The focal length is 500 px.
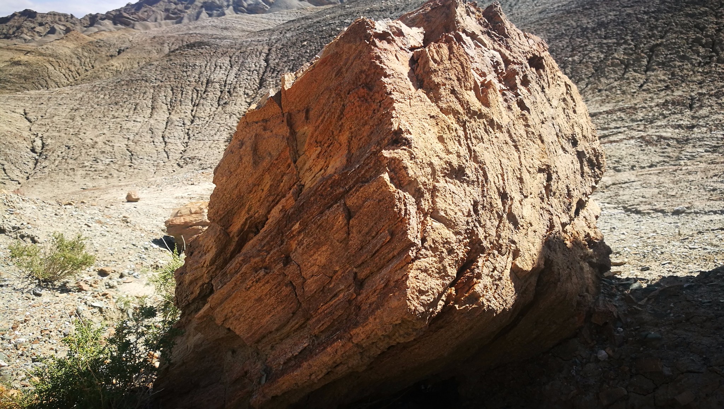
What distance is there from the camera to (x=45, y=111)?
23.0 meters

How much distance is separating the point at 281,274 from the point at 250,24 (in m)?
40.3

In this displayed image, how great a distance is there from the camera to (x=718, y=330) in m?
4.71

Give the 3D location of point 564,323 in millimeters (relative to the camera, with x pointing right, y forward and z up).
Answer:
(2061, 5086, -1215)

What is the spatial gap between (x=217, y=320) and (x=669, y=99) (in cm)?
1555

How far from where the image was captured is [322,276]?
4062 mm

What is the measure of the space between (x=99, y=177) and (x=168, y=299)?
1438 cm

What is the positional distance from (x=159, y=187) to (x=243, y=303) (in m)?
13.1

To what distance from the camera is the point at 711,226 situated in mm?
7617

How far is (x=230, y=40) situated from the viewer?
30312mm

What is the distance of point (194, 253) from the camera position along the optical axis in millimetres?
5230

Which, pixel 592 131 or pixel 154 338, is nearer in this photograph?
pixel 154 338

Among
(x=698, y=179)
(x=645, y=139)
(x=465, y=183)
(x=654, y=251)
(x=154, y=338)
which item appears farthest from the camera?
(x=645, y=139)

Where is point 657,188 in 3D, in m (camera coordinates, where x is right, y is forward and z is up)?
(6.15, 10.39, 0.33)

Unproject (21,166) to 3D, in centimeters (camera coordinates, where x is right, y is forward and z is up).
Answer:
(-1343, 1972, 150)

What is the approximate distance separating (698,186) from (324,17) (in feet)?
87.7

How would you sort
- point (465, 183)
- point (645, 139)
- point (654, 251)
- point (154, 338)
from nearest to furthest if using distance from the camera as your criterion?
1. point (465, 183)
2. point (154, 338)
3. point (654, 251)
4. point (645, 139)

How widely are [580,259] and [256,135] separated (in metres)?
3.86

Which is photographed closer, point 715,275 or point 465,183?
point 465,183

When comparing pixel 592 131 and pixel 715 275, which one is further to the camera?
pixel 592 131

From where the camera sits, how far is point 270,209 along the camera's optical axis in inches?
182

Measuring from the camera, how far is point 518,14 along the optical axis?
2652 centimetres

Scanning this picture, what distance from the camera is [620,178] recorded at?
1166 cm
